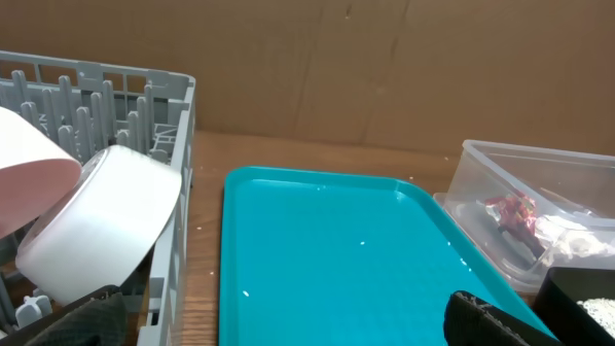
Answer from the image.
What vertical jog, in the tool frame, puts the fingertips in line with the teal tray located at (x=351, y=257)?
down 159 mm

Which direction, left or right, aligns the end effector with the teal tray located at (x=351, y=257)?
right

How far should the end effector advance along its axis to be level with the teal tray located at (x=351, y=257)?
223 mm

